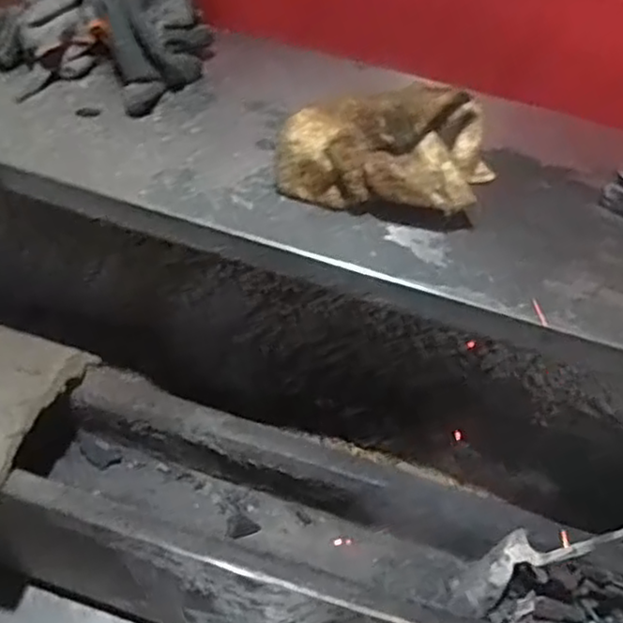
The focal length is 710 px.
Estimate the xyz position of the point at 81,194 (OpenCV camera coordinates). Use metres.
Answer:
(-0.199, -0.101, 0.610)

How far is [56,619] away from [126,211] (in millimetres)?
445

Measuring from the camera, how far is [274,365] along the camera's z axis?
823 mm

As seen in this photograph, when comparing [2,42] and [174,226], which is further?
[2,42]

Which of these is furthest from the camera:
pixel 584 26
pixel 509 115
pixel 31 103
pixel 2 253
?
pixel 584 26

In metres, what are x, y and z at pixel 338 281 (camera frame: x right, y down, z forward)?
(0.022, -0.025, 0.594)

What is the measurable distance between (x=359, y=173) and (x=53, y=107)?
12.45 inches

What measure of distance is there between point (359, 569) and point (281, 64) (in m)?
0.543

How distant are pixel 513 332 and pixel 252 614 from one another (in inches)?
13.66

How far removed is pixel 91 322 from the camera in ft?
2.879

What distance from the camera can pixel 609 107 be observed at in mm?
1268

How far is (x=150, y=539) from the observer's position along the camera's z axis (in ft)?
1.979

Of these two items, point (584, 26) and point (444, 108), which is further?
point (584, 26)

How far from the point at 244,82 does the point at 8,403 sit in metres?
0.406

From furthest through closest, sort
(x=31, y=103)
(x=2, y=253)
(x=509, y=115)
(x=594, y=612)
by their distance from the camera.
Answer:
1. (x=2, y=253)
2. (x=509, y=115)
3. (x=31, y=103)
4. (x=594, y=612)

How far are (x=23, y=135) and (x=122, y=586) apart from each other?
1.445 feet

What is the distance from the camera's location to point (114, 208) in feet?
2.011

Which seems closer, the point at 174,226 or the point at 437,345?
the point at 174,226

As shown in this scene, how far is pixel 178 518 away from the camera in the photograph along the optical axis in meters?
0.712

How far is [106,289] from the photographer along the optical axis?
85.2cm

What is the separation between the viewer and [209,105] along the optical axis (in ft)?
2.367

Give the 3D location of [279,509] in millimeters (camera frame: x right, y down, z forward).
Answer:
(-34, 206, 727)

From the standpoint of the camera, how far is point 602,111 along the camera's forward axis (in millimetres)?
1276
